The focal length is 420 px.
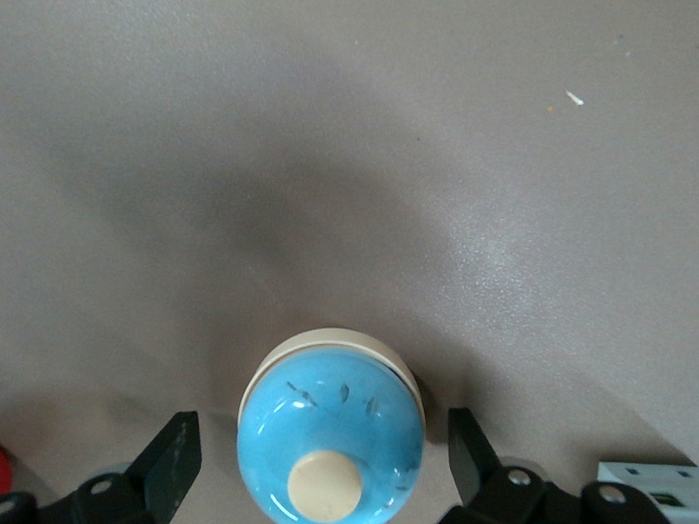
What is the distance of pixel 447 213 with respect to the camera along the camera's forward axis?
0.143 m

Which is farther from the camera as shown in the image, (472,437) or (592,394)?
(592,394)

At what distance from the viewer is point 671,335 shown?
146mm

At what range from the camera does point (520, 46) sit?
0.444 ft

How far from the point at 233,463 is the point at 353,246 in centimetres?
9.3

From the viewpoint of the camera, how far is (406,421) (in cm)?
12.3

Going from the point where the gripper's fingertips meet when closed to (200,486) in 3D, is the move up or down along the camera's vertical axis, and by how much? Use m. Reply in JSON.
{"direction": "down", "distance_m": 0.024}

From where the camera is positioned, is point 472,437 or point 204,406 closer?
point 472,437

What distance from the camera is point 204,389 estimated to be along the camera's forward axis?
15.3 centimetres

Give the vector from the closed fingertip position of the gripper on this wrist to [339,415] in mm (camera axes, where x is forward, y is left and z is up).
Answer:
(-47, -7, 18)

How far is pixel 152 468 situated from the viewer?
0.114 m

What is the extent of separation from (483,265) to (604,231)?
0.042m

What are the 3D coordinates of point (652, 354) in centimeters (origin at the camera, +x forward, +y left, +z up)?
(14.7, -10.5, -3.2)

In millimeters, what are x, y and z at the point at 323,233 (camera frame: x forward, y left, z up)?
(145, 10, 10)

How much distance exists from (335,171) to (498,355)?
3.35 inches

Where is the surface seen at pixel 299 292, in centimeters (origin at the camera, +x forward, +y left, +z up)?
(14.8, 1.8, -1.0)

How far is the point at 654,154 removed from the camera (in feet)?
0.454

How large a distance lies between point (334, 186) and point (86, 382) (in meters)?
0.116

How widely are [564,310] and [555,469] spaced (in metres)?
0.060

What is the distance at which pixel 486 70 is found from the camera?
0.137 m

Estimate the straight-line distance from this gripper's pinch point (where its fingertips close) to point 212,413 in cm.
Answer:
4.2

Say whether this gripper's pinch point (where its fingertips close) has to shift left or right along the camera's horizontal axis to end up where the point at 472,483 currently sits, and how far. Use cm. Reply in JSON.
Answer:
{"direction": "right", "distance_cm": 4.5}

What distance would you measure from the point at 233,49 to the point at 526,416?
162 mm

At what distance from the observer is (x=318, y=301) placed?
0.148 metres
